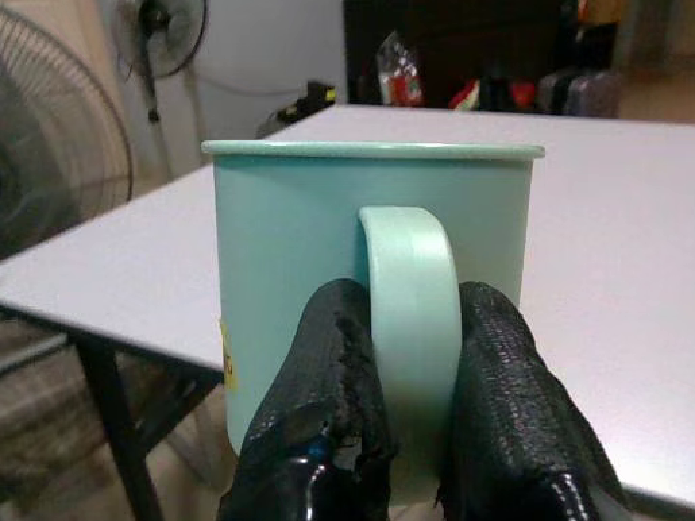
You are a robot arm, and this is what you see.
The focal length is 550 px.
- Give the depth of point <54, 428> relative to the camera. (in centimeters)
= 79.9
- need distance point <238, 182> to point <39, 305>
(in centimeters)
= 39.2
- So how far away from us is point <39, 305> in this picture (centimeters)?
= 43.4
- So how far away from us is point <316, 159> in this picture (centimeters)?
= 10.4
